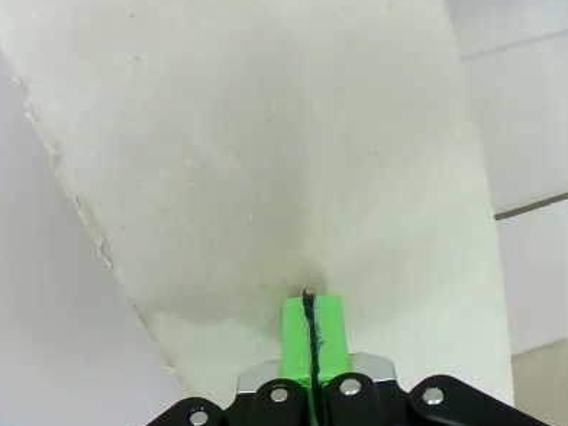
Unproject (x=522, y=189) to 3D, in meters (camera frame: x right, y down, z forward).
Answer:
(0.139, -0.012, 0.285)

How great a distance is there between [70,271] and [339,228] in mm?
255

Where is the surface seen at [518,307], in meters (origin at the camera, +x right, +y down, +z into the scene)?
(0.156, 0.065, 0.325)

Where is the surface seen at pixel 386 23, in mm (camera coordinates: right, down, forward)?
(29, -52, 138)

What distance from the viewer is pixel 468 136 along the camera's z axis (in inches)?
6.13

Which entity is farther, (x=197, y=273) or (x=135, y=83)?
(x=197, y=273)

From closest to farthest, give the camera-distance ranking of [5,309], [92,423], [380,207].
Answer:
[380,207], [5,309], [92,423]

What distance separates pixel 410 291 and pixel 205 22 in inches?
4.22

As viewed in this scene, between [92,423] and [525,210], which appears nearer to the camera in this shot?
[525,210]

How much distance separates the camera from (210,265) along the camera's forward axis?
0.16m

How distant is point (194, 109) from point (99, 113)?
27mm

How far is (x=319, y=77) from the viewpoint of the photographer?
14.0 cm

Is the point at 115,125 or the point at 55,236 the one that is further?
the point at 55,236

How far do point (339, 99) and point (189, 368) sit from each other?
0.341 feet

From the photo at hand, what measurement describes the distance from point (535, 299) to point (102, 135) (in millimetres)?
294

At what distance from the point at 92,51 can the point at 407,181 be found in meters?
0.10

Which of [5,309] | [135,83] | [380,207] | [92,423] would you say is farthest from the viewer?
[92,423]

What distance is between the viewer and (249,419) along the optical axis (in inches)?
4.00

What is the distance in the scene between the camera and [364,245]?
162 mm

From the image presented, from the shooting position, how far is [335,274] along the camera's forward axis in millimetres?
165

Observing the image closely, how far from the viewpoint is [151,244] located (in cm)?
15.6

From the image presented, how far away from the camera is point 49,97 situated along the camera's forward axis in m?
0.14

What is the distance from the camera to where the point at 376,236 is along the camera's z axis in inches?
6.36
